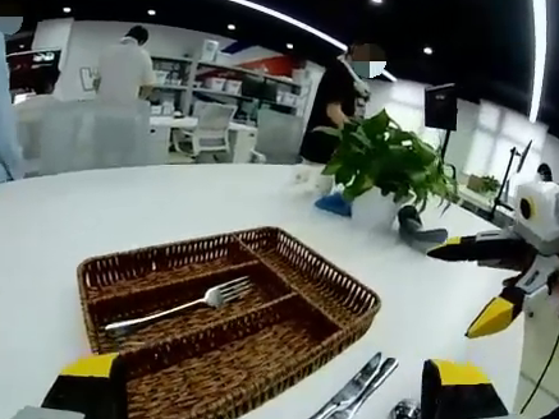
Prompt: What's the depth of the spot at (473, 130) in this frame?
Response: 398.4 cm

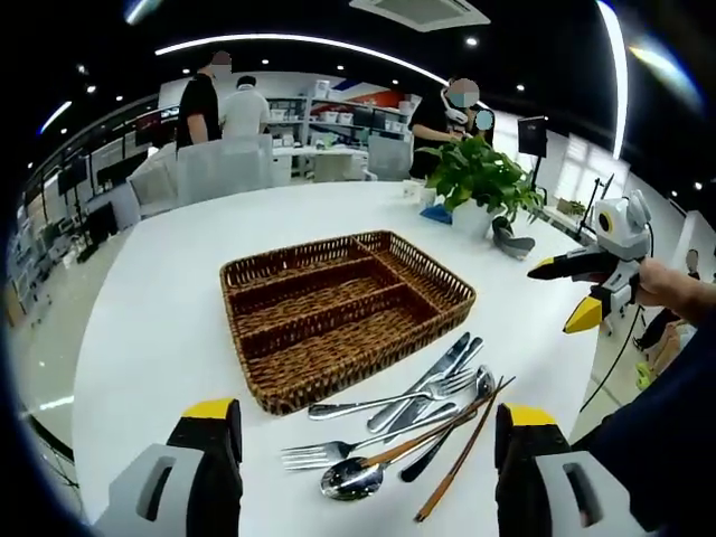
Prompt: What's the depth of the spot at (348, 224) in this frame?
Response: 64.0 cm

